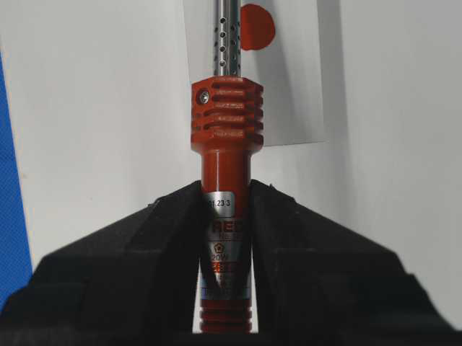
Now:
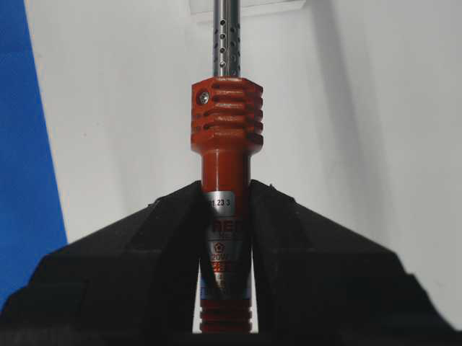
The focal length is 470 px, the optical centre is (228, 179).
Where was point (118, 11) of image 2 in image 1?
[115, 130]
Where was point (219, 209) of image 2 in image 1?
moved
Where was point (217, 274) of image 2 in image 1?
moved
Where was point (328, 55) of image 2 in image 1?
[346, 191]
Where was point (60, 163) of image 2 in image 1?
hidden
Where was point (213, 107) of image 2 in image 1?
moved
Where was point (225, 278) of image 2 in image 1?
moved
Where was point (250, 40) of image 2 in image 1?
[261, 170]
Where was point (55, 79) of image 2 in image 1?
[42, 200]
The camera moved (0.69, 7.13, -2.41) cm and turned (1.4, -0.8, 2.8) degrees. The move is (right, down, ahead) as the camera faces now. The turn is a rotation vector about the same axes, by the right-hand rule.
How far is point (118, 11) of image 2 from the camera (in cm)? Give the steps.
Same point in image 1: (115, 130)
Lens distortion: small
Corrected for the turn = (115, 130) rotated by (-1.4, 0.8, -2.8) degrees = (120, 147)
Parallax in y = 147 − 11 = 136 px
Pixels from centre = 147 − 179 = -32 px
Depth = (focal length × move down − pixels from centre × move ahead) ÷ parallax = (470 × 7.13 − (-32) × (-2.41)) ÷ 136 = (3351.1 − 77.12) ÷ 136 = 3273.98 ÷ 136 = 24.1 cm
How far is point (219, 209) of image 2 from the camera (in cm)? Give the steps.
Same point in image 1: it moved, so can't triangulate
Depth ≈ 14.7 cm
